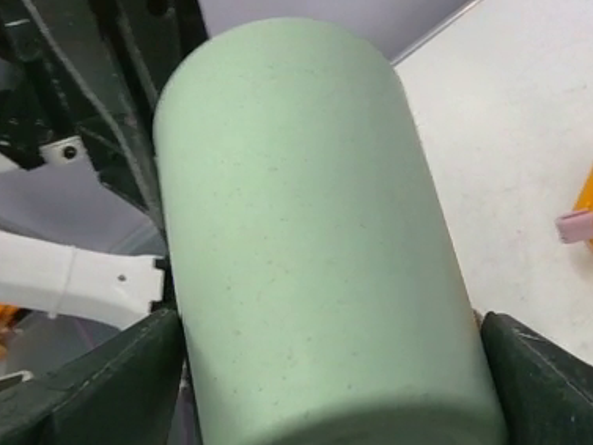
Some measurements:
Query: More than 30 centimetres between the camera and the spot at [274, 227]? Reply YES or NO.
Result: NO
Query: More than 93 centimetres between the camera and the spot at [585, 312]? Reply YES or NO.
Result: NO
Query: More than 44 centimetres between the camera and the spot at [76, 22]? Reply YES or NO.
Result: NO
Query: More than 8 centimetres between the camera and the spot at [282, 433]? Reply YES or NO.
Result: YES
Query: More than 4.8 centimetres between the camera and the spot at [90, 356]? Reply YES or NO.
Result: YES
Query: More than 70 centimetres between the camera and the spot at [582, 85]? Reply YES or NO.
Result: NO
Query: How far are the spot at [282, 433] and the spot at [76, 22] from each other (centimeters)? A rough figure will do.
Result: 16
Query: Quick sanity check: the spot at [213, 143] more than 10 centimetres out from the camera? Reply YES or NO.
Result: YES
